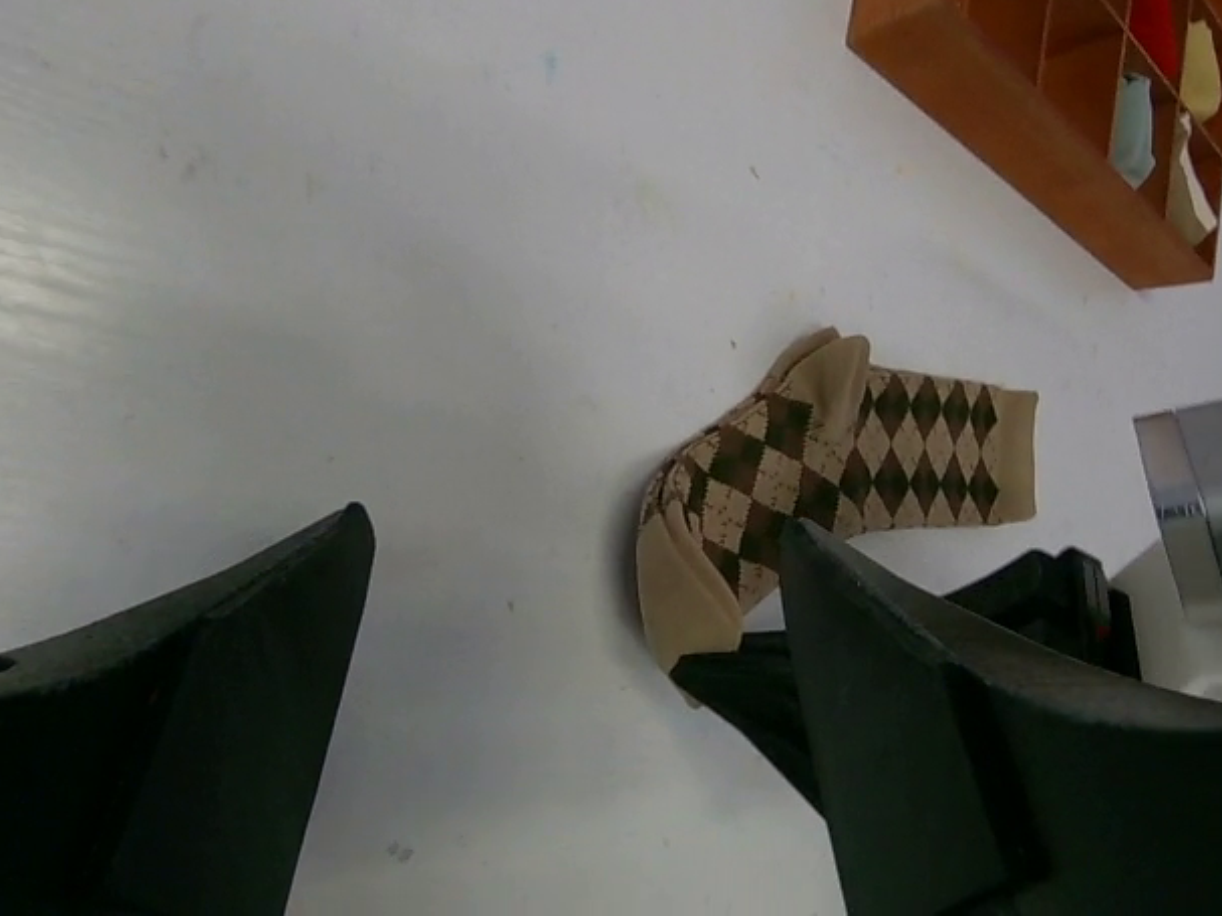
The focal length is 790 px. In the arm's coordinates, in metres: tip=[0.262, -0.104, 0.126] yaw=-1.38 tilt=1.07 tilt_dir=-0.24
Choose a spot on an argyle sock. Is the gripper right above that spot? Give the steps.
Argyle sock: at (846, 443)
Spot straight below the gripper: (362, 505)
Error right in the image ≈ 0.215 m
Error up in the image ≈ 0.025 m
Image right, in the arm's axes = (cos(yaw), sin(yaw)) = (cos(-1.38), sin(-1.38)) = (0.190, -0.982)
Image up, in the arm's axes = (-sin(yaw), cos(yaw)) = (0.982, 0.190)
Move = error right * image right + error up * image up = 0.215 * (0.190, -0.982) + 0.025 * (0.982, 0.190) = (0.065, -0.206) m
Goal = tip + move = (0.262, -0.104) + (0.065, -0.206) = (0.327, -0.310) m
Distance to move = sqrt(0.065^2 + (-0.206)^2) = 0.216 m
Lined up (within 0.02 m)? 0.216 >= 0.02, so no
